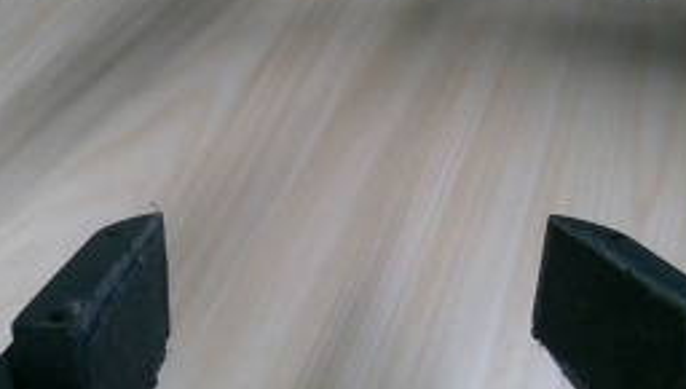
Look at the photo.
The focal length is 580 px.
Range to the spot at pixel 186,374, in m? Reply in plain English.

The spot at pixel 186,374 appears at a camera distance of 0.16m.

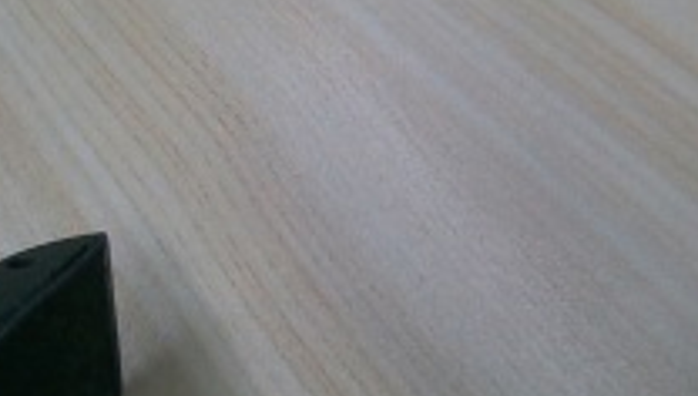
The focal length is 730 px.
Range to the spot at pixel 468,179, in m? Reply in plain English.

The spot at pixel 468,179 appears at a camera distance of 0.11m.

